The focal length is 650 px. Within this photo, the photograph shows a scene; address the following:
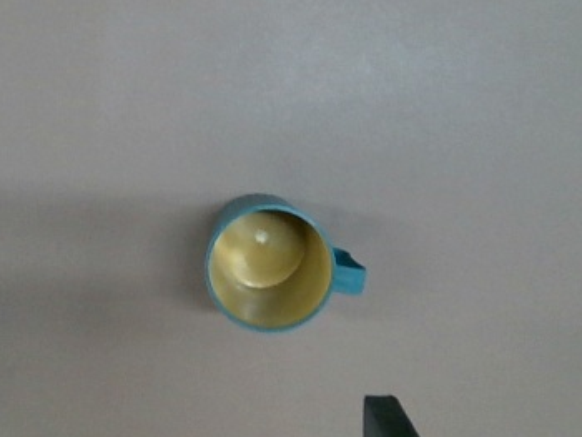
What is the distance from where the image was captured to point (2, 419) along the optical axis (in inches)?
19.73

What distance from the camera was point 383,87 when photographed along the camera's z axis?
492 millimetres

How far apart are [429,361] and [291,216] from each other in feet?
0.523

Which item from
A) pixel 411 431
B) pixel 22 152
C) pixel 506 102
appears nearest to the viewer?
pixel 411 431

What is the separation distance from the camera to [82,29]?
46.3 centimetres

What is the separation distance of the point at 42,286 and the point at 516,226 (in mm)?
370

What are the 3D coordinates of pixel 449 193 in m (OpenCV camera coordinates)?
(0.120, -0.020, 0.509)

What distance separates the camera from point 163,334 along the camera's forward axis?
50.4cm

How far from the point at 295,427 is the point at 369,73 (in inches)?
11.16

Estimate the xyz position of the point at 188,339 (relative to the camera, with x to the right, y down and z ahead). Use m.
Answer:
(-0.081, 0.095, 0.507)

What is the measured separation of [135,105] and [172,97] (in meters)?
0.029

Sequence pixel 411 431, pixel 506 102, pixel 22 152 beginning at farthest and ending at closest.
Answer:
1. pixel 506 102
2. pixel 22 152
3. pixel 411 431

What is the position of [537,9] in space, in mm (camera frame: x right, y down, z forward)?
(184, -158, 495)

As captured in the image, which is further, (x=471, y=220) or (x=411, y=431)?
(x=471, y=220)

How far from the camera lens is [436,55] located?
19.38 inches

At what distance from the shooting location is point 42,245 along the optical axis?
1.588 feet

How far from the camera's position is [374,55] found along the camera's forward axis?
48.8cm

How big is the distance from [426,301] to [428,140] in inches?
4.93

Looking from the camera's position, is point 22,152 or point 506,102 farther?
point 506,102

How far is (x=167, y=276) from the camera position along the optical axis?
49.8cm

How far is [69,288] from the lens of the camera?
19.33 inches

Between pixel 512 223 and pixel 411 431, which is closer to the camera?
pixel 411 431

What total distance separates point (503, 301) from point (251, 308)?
0.656 feet
